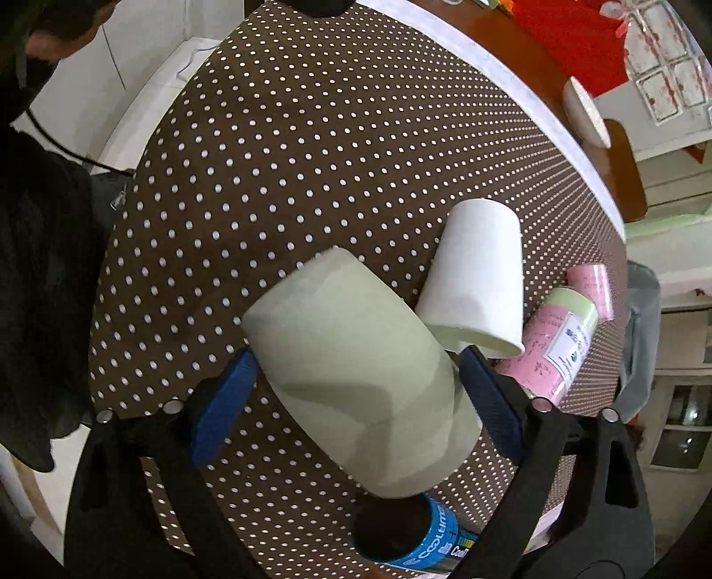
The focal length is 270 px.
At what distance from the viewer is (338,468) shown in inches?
5.37

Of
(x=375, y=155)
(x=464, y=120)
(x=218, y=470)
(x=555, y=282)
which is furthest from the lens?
(x=555, y=282)

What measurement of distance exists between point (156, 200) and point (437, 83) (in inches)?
9.16

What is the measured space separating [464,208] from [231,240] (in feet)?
0.457

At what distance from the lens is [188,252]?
11.6 centimetres

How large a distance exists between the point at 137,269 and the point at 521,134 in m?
0.357

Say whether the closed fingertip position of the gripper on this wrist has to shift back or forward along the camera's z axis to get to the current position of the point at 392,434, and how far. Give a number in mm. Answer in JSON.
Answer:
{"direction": "back", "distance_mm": 43}

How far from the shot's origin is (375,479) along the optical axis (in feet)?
0.288

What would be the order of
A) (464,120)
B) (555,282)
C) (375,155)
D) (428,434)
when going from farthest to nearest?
1. (555,282)
2. (464,120)
3. (375,155)
4. (428,434)

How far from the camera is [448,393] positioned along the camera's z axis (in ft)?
0.315

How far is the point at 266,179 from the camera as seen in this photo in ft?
0.438

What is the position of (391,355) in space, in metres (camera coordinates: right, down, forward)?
(0.012, 0.026, 0.090)

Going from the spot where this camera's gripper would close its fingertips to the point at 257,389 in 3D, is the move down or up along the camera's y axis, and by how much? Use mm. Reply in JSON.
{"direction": "down", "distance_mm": 21}

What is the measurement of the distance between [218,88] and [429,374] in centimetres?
19.1

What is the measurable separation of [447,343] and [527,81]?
0.422 m

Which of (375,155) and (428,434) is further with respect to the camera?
(375,155)

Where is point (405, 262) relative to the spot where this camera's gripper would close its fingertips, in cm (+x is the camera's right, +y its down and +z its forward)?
(2.8, -4.5, 3.2)

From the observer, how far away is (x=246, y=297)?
12.7 cm

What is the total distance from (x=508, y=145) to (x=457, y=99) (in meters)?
0.069

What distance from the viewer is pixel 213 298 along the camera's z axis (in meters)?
0.121

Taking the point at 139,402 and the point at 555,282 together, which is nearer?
the point at 139,402

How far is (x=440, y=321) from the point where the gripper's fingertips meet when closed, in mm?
44

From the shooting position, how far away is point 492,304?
0.425 ft

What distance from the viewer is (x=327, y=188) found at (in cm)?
14.7

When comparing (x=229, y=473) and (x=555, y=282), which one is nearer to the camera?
(x=229, y=473)

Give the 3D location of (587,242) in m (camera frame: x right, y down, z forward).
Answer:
(0.324, -0.048, 0.283)

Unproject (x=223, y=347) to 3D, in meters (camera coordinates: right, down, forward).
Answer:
(-0.065, 0.035, 0.121)
